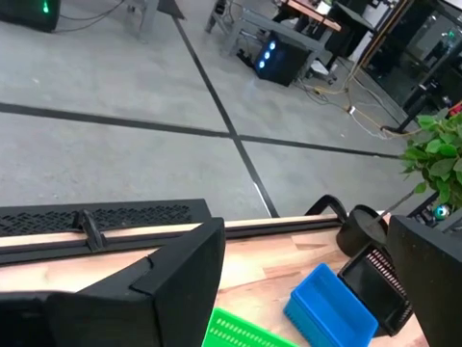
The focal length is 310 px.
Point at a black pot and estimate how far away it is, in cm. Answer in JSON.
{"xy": [359, 232], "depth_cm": 74.4}
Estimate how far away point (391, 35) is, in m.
4.907
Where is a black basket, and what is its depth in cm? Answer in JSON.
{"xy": [368, 276], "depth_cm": 71.8}
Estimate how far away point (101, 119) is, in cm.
176.1
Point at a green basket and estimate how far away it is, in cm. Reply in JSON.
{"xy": [231, 332], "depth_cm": 45.8}
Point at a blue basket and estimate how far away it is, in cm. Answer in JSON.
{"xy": [343, 332], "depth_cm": 60.0}
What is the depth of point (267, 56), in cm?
328.0
